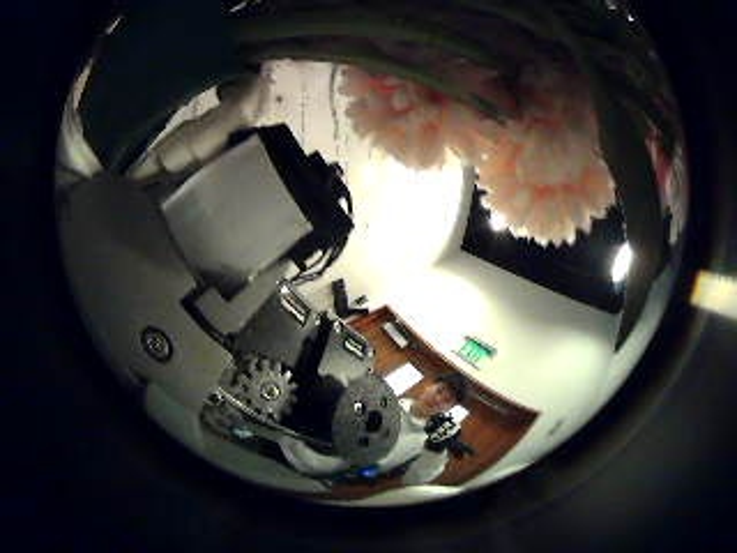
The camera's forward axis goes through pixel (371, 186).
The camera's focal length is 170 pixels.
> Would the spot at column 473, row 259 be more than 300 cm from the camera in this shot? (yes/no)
no
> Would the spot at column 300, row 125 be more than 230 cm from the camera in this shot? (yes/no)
no
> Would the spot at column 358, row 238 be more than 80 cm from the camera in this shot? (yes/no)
yes
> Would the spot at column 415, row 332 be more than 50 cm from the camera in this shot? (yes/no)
yes
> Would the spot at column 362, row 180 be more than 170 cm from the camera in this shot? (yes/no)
no
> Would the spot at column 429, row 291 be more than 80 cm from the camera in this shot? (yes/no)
yes
